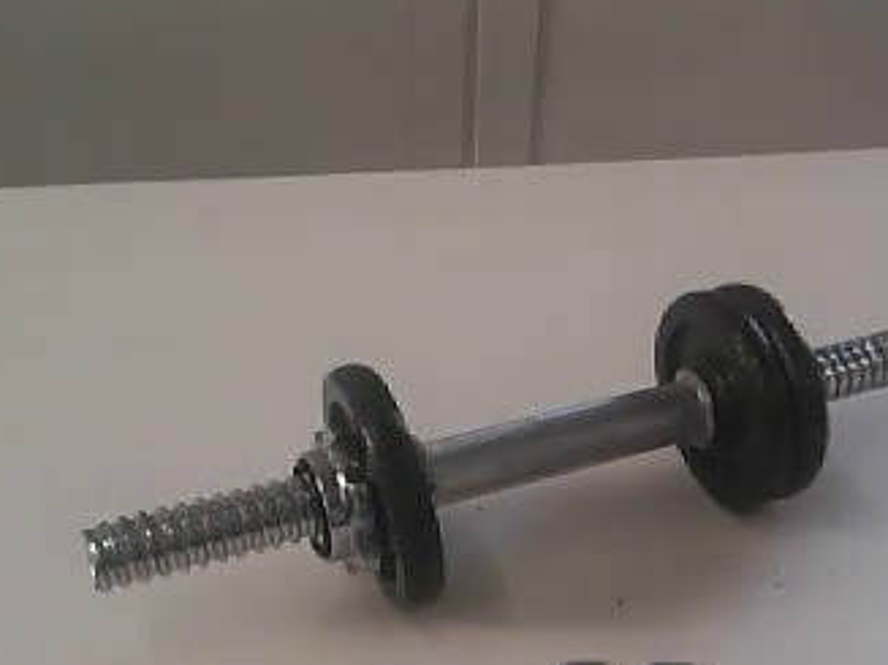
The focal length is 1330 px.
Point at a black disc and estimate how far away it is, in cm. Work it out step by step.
Location: (734, 337)
Opposite edges: (712, 292), (778, 499)
Span in the image = √((778 - 712)² + (499 - 292)²) = 217 px
Physical span ≈ 8.8 cm
Depth = focal length · physical span / span in the image = 1330 · 8.8 / 217 = 53.9 cm
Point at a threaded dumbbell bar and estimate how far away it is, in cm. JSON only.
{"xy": [740, 400], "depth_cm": 52.7}
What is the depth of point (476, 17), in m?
1.16
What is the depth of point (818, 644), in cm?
50.7
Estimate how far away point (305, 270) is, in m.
0.71
